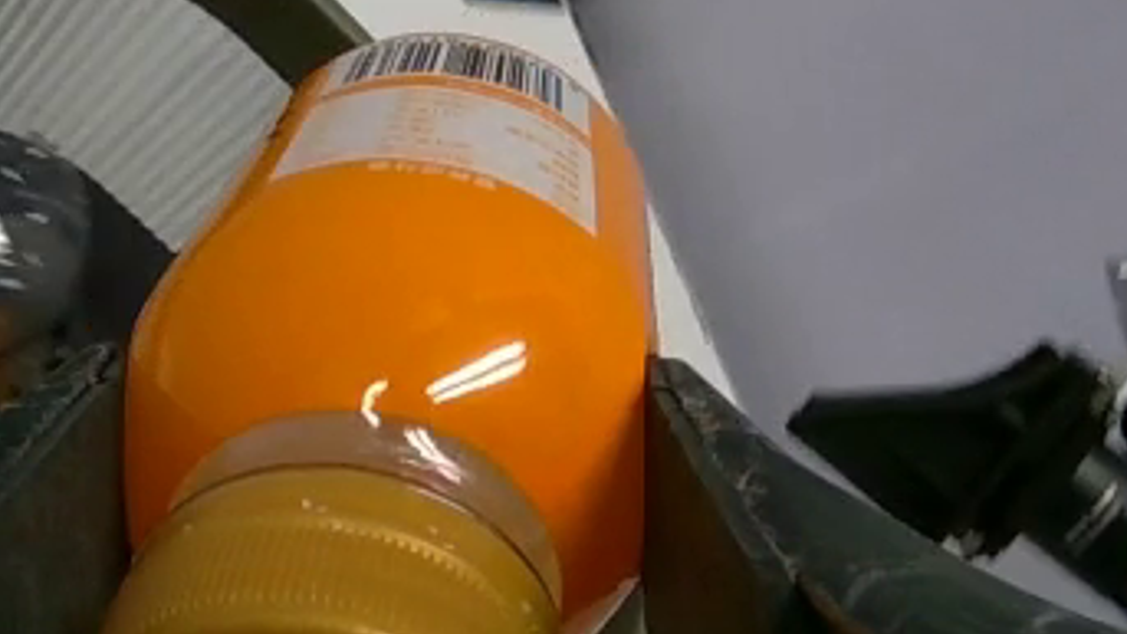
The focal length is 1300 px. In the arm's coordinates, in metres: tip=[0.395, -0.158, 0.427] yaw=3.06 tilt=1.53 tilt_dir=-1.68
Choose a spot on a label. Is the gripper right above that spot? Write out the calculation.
Label: pixel (441, 129)
Spot straight below the gripper: (388, 384)
Offset right in the picture ≈ -0.006 m (measured parallel to the ground, though from here the point appears right of the landing spot)
Offset up in the picture ≈ 0.023 m
Picture right, in the arm's axes = (cos(yaw), sin(yaw)) = (cos(3.06), sin(3.06)) = (-0.997, 0.082)
Picture up, in the arm's axes = (-sin(yaw), cos(yaw)) = (-0.082, -0.997)
Move = offset right × picture right + offset up × picture up = -0.006 × (-0.997, 0.082) + 0.023 × (-0.082, -0.997) = (0.004, -0.023) m
New position = tip + move = (0.395, -0.158) + (0.004, -0.023) = (0.399, -0.181) m
Length of the move = √(0.004² + (-0.023)²) = 0.023 m
Lined up (within 0.02 m)? 0.023 ≥ 0.02, so no
